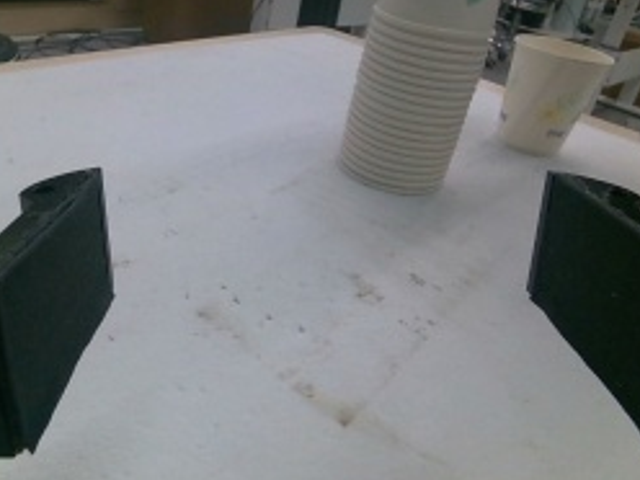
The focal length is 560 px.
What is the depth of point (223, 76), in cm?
50.0
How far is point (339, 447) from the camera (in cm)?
18.3
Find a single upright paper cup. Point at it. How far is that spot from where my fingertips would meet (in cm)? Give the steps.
Where the fingertips would meet: at (319, 232), depth ~ 11.4 cm
Single upright paper cup: at (550, 91), depth ~ 42.2 cm
Ahead = object depth - fingertip depth = 42.2 - 11.4 = 30.8 cm
Right of the fingertips ~ 20.1 cm
Down from the fingertips ~ -8.6 cm
Total distance = sqrt(ahead**2 + right**2 + down**2) = sqrt(30.8**2 + 20.1**2 + (-8.6)**2) = 37.8 cm
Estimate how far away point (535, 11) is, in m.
4.02
